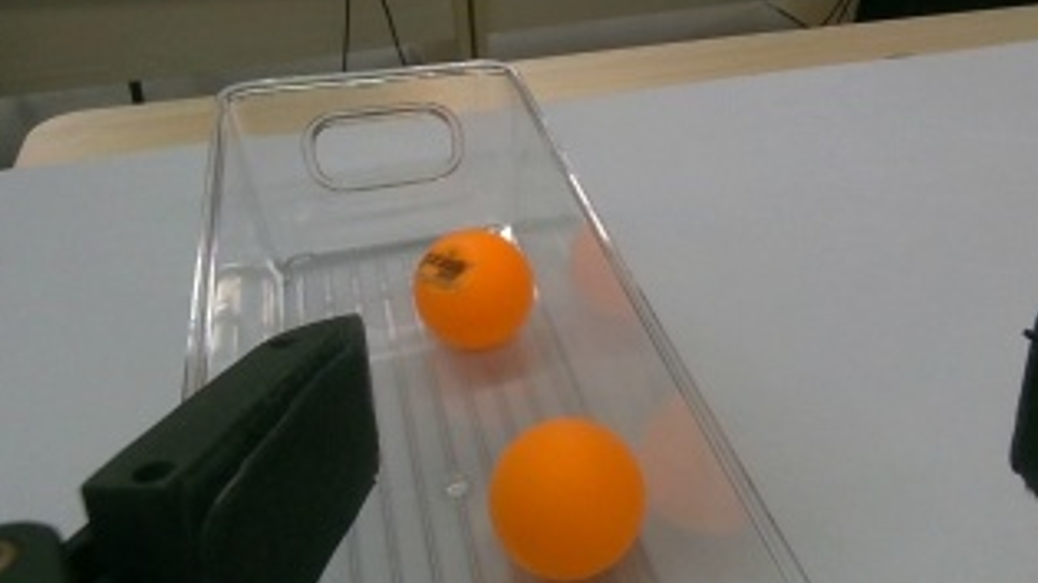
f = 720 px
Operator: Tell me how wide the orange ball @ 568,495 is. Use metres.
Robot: 0.039 metres
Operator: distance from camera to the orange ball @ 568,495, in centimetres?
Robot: 17.5 centimetres
